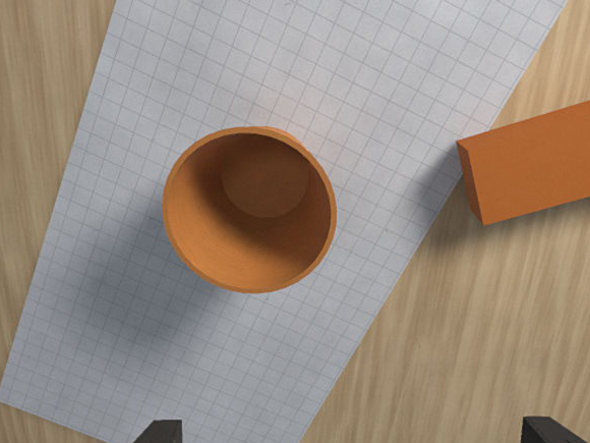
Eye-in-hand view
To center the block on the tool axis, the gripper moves 6 inches to the right and 2 inches up.
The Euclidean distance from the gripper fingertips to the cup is 10 inches.
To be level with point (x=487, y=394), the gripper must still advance 11 inches.
